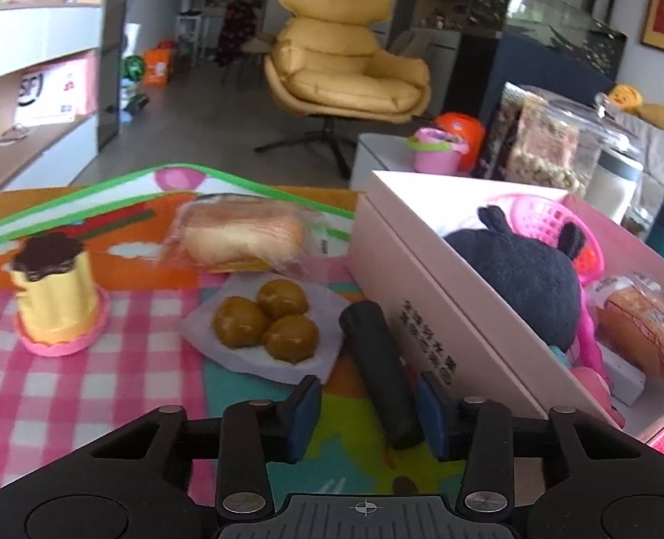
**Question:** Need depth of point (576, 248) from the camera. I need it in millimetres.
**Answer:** 192 mm

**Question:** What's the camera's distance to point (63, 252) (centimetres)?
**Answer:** 16.4 cm

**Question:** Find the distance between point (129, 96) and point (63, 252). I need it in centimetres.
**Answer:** 268.4 cm

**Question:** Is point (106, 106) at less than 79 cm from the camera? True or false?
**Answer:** false

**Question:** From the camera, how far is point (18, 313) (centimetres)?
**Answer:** 17.3 cm

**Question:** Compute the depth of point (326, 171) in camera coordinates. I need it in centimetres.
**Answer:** 189.2 cm

